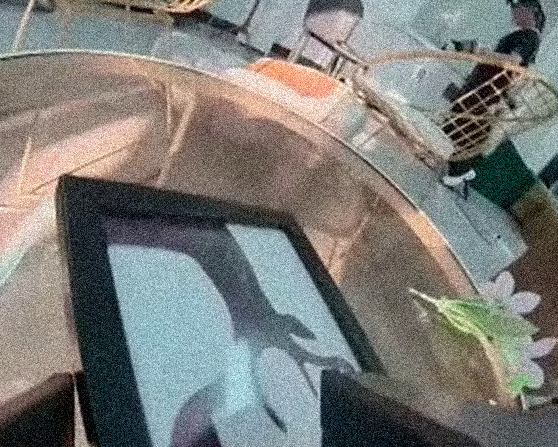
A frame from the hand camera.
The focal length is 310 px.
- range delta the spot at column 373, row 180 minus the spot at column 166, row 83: 7.7 centimeters
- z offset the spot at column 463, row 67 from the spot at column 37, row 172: 188.1 centimeters
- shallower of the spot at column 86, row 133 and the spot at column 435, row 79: the spot at column 86, row 133
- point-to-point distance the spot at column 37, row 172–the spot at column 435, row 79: 296.0 centimeters
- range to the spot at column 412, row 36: 238.7 centimeters
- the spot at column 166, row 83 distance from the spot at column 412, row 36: 277.1 centimeters
